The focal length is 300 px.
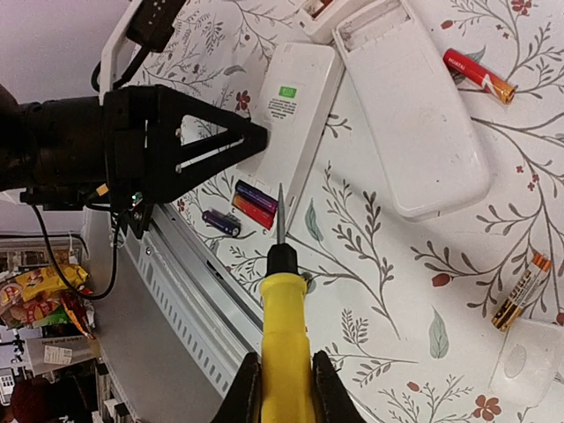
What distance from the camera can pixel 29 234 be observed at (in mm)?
502

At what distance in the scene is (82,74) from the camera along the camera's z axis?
1.420ft

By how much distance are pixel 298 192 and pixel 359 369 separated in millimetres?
126

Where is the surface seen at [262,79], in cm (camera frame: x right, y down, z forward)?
(-1.8, -10.6, 23.1)

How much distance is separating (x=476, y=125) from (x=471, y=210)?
0.045 metres

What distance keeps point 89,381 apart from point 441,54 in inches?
111.94

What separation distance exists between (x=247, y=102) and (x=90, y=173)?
0.456 feet

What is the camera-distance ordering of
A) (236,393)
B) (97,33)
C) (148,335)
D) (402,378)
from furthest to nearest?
(97,33) → (148,335) → (402,378) → (236,393)

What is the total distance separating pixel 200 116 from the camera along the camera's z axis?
0.162 m

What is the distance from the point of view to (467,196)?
0.405 feet

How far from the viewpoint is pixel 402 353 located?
15.7 cm

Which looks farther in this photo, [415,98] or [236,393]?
[415,98]

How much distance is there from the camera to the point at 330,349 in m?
0.188

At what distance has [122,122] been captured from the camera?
13.1cm

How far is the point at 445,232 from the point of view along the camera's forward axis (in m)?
0.145

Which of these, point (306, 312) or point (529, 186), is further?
point (306, 312)

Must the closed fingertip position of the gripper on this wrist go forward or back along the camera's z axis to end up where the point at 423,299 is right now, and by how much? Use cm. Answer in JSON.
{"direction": "forward", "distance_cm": 5.8}

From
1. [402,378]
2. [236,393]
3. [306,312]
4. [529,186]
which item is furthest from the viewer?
[306,312]

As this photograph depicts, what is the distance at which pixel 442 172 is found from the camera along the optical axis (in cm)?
13.0

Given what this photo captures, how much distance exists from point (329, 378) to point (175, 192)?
13.4cm

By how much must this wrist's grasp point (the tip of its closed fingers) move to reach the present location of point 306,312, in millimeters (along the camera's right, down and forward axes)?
(14, 19, 109)

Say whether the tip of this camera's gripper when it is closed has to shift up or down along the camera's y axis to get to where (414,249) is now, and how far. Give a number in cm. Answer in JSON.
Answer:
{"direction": "up", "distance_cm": 3.0}

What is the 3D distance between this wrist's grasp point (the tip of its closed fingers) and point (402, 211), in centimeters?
9.4

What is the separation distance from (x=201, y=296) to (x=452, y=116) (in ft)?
0.855

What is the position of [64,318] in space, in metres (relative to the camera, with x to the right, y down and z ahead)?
(-0.571, 0.283, 0.607)

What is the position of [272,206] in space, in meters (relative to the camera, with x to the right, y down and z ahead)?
(-0.007, -0.002, 0.204)

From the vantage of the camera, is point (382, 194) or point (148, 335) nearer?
point (382, 194)
